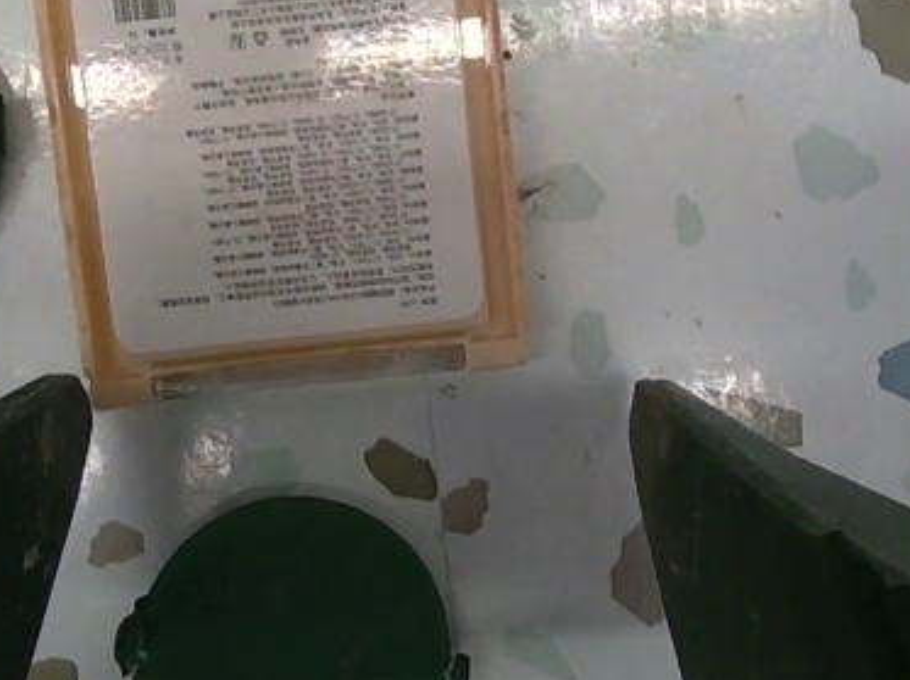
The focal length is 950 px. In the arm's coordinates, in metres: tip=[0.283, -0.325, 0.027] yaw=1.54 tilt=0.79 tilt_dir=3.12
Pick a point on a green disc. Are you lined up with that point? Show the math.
Green disc: at (286, 647)
Where the gripper would land if it went straight down: (359, 391)
Gap right in the picture ≈ -0.012 m
Gap up in the picture ≈ -0.043 m
Picture right, in the arm's axes = (cos(yaw), sin(yaw)) = (cos(1.54), sin(1.54)) = (0.031, 1.000)
Picture up, in the arm's axes = (-sin(yaw), cos(yaw)) = (-1.000, 0.031)
Move = gap right * picture right + gap up * picture up = -0.012 * (0.031, 1.000) + (-0.043) * (-1.000, 0.031) = (0.043, -0.013) m
New position = tip + move = (0.283, -0.325) + (0.043, -0.013) = (0.326, -0.338) m
Length of the move = sqrt(0.043^2 + (-0.013)^2) = 0.045 m
Lined up (within 0.02 m)? 0.045 >= 0.02, so no
